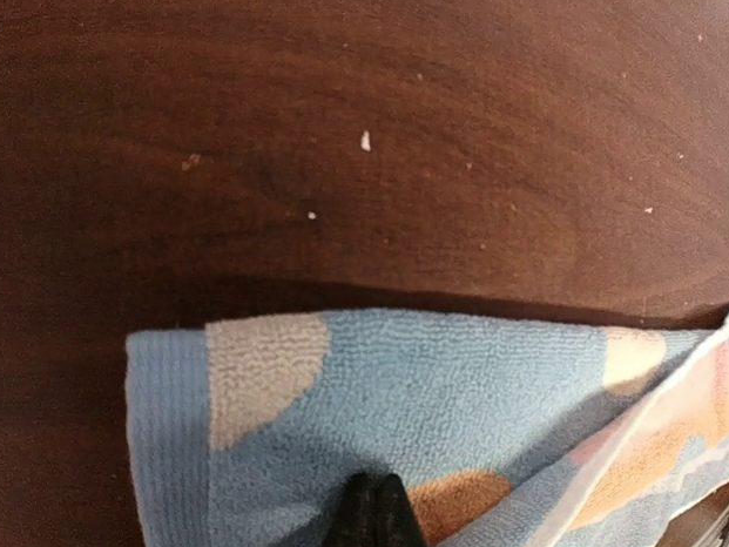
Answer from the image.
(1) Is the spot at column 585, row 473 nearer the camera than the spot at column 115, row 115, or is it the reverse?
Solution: The spot at column 115, row 115.
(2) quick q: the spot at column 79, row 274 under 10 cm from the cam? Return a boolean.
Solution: True
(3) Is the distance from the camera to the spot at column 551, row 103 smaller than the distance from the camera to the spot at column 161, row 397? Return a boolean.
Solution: False
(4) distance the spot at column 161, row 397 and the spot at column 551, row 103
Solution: Roughly 13.1 cm.
